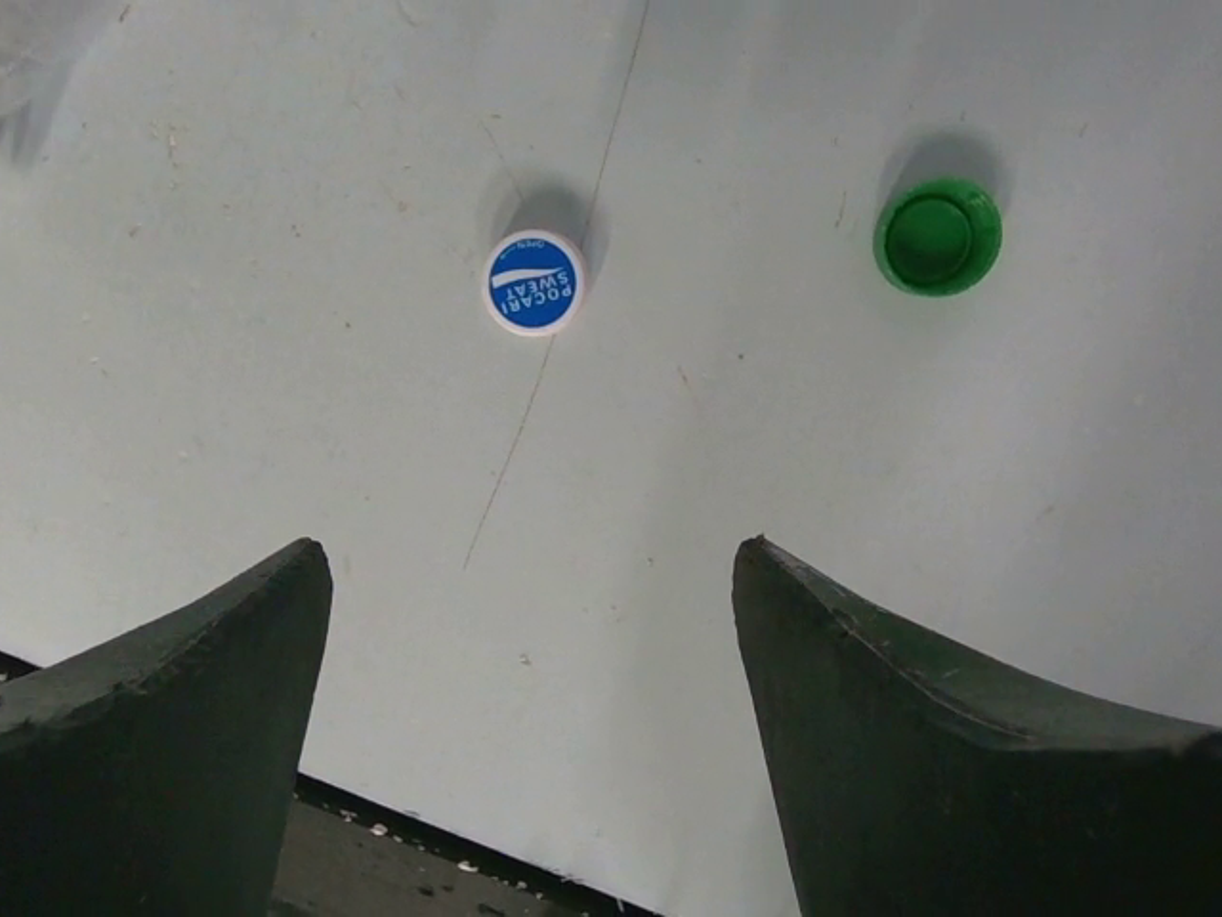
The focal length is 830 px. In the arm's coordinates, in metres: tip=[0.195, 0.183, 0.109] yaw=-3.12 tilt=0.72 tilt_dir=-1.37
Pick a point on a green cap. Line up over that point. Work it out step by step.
Green cap: pixel (938, 234)
Spot straight below the gripper: (585, 457)
Gap right in the image ≈ 0.096 m
Gap up in the image ≈ 0.064 m
Image right, in the arm's axes = (cos(yaw), sin(yaw)) = (cos(-3.12), sin(-3.12)) = (-1.000, -0.022)
Image up, in the arm's axes = (-sin(yaw), cos(yaw)) = (0.022, -1.000)
Move = gap right × image right + gap up × image up = 0.096 × (-1.000, -0.022) + 0.064 × (0.022, -1.000) = (-0.095, -0.066) m
Target = tip + move = (0.195, 0.183) + (-0.095, -0.066) = (0.100, 0.117) m
Distance to move = √((-0.095)² + (-0.066)²) = 0.116 m
Lined up already (within 0.02 m)? 0.116 ≥ 0.02, so no
